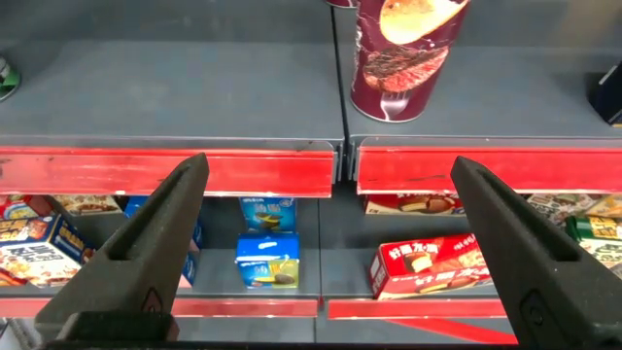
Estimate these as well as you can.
The spot at pixel <594, 112> — depth, in millimetres? Answer in a sentence.

Measured from the camera, the spot at pixel <594, 112> is 258 millimeters away.

Would you say the dark red can near <398, 53> sits under 100 millimeters away from the camera?

no

Are the camera and the spot at pixel <241, 174> more than 600 millimeters apart?

no

Along the viewing direction, how far away is the spot at pixel <438, 333>, in millimetres? Answer in a sentence.

From the lens, the spot at pixel <438, 333> is about 772 millimeters away.

please estimate depth for the spot at pixel <189, 84>
I need it in millimetres. Answer in a sentence.

The photo places the spot at pixel <189, 84> at a depth of 280 millimeters.

How much distance separates the camera from the spot at pixel <389, 304>, in millimetres? Answer in a sentence.

From the viewpoint of this photo, the spot at pixel <389, 304> is 542 millimeters away.

What distance separates the dark red can near <398, 53> from the spot at pixel <395, 279>, in millimetres? Answer in a sentence.

The straight-line distance between the dark red can near <398, 53> and the spot at pixel <395, 279> is 360 millimeters.

